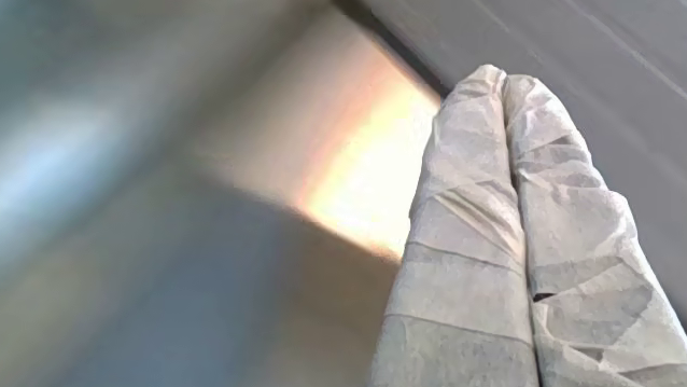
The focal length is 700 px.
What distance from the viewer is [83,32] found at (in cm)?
50.3

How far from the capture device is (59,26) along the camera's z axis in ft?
1.578

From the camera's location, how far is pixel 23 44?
0.457 m

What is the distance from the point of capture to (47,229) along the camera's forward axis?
0.517 metres

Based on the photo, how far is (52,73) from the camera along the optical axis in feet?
1.630

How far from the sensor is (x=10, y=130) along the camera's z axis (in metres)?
0.486

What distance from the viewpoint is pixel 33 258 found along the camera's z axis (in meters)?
0.513
